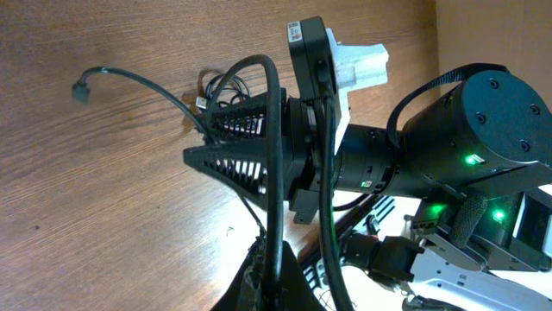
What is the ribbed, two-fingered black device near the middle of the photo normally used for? Gripping and holding objects
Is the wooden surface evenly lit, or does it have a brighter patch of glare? Brighter patch of glare
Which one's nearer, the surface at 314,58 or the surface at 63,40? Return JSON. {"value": "surface at 314,58"}
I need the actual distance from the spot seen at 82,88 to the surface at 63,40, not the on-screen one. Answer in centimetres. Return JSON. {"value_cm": 4.6}
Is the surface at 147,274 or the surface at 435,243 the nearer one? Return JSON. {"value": "surface at 435,243"}
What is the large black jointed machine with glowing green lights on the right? It is a robot arm.
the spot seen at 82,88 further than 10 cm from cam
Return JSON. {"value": true}
